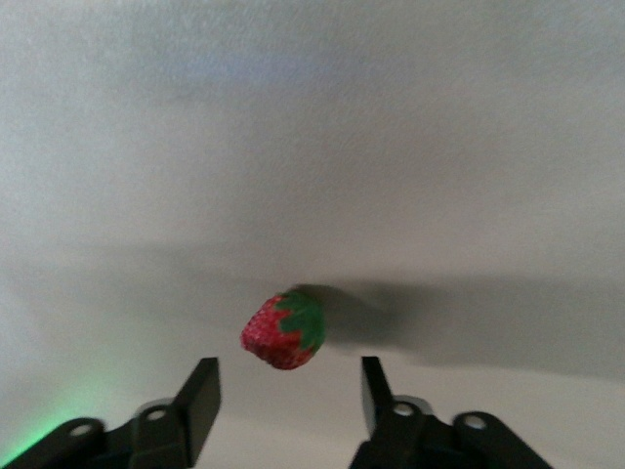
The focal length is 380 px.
Estimate the distance from the fingertips to the strawberry at column 285, row 332. Roughly is fine.
Estimated at 1in.
